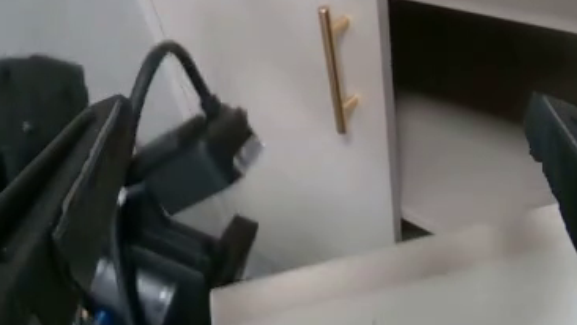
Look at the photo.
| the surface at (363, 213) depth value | 69 cm. |
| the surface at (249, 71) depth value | 66 cm. |
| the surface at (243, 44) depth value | 63 cm. |
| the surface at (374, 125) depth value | 55 cm. |
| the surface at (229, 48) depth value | 65 cm. |
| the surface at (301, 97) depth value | 61 cm. |
